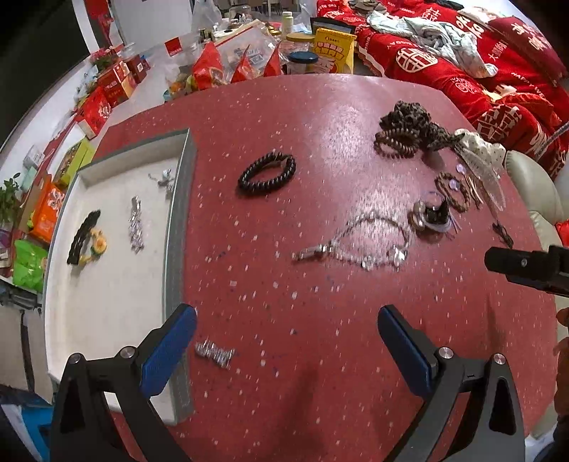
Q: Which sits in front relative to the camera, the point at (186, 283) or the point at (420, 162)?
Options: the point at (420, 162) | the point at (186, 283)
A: the point at (186, 283)
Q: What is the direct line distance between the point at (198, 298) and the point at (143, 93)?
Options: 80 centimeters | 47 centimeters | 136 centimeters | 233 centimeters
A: 233 centimeters
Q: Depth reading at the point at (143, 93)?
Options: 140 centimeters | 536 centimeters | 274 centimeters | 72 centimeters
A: 140 centimeters
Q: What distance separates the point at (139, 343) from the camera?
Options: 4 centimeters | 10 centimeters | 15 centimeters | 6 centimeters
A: 15 centimeters
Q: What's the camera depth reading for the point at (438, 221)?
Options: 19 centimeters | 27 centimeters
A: 19 centimeters
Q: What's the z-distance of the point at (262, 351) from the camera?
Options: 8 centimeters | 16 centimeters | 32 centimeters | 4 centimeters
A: 16 centimeters
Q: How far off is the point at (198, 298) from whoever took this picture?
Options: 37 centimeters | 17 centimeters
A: 17 centimeters
